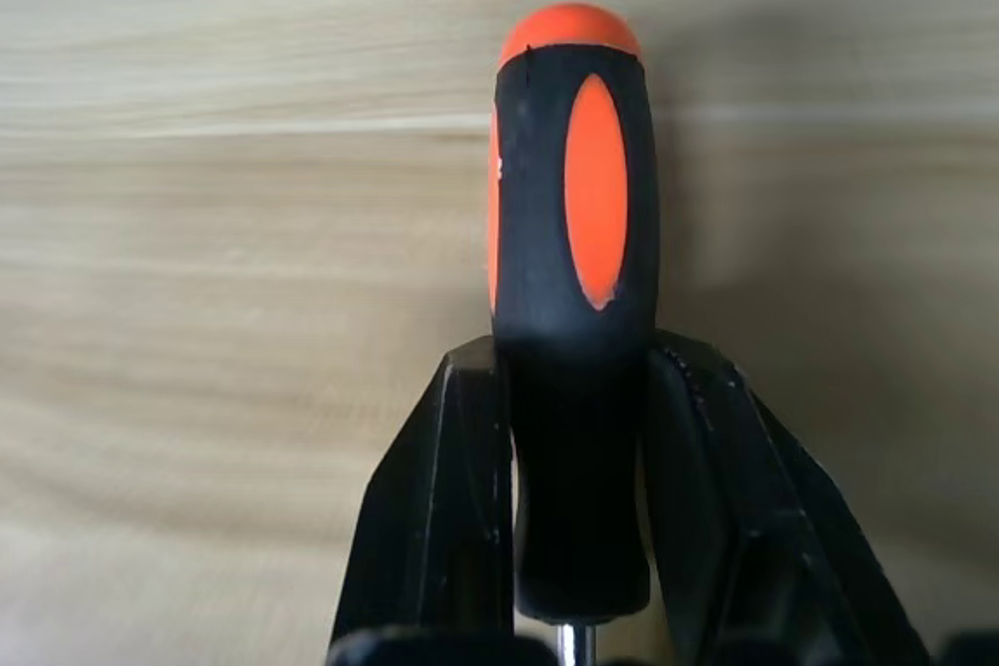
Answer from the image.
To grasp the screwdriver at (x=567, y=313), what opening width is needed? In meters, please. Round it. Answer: 0.02 m
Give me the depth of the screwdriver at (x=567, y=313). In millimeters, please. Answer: 86 mm
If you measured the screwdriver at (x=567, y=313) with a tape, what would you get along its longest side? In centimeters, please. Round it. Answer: 8 cm
